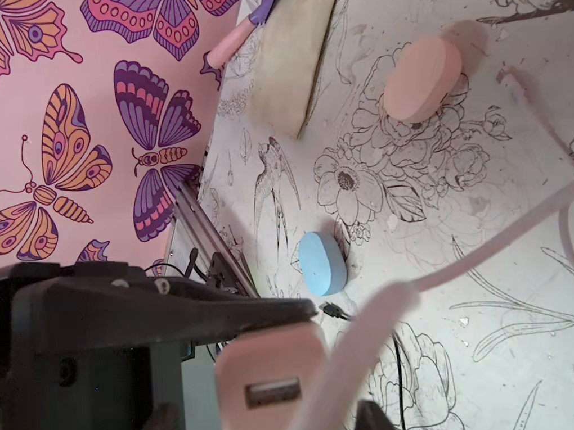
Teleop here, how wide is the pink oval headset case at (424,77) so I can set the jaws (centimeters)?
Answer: Best guess: 4.3 cm.
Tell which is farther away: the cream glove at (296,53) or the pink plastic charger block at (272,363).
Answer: The cream glove, it's more distant.
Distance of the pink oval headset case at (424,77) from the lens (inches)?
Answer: Its depth is about 10.6 in.
